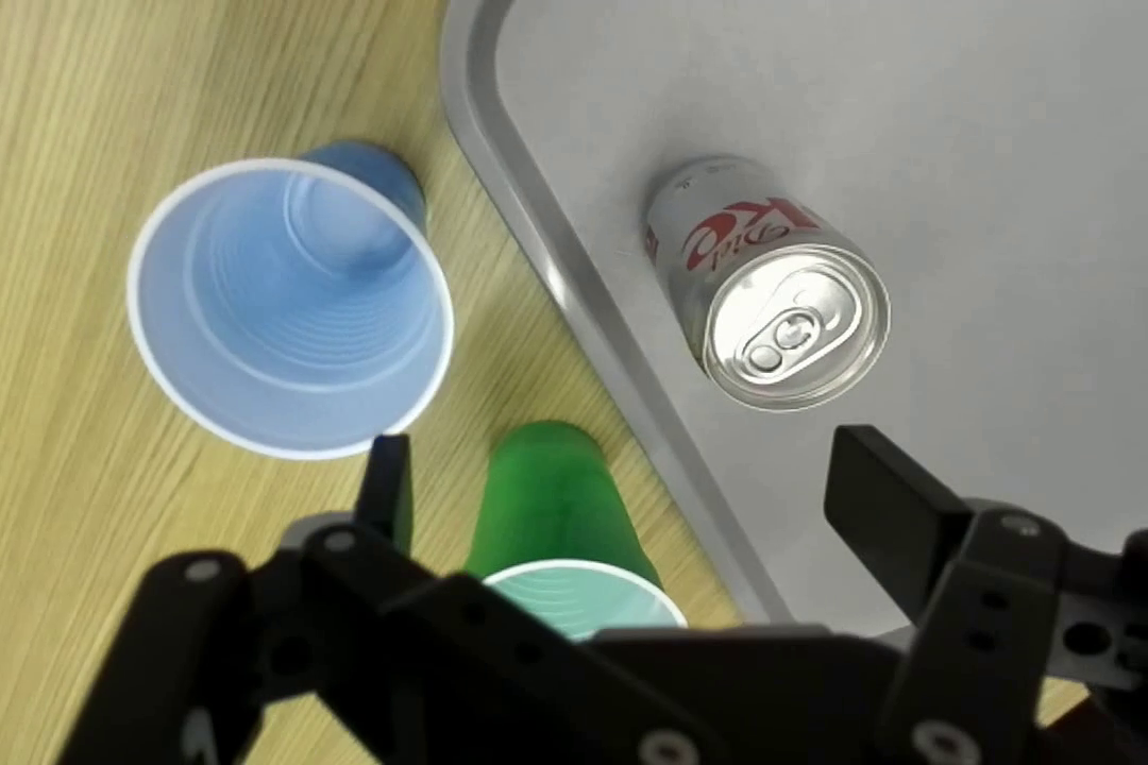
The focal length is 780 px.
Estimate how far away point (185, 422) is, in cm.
38.0
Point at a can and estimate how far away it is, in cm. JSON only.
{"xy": [772, 283], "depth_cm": 22.0}
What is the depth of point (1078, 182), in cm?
30.6
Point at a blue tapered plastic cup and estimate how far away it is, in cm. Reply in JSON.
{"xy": [290, 315], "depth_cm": 29.5}
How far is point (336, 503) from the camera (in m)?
0.399
